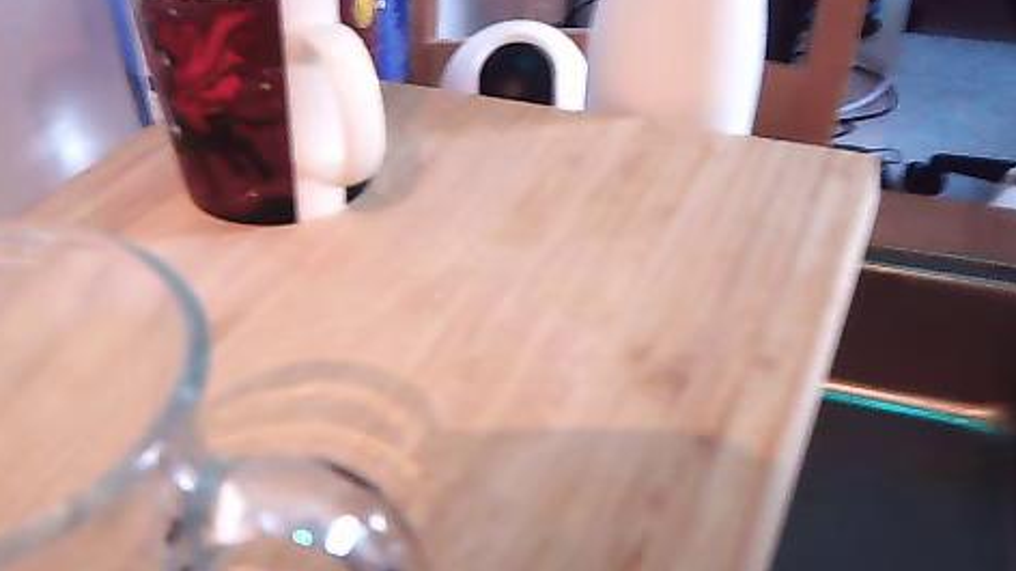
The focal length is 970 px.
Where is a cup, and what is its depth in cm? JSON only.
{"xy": [252, 7], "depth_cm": 27.5}
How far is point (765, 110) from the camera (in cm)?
69.0
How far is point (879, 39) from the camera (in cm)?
159.9
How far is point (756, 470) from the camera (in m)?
0.24
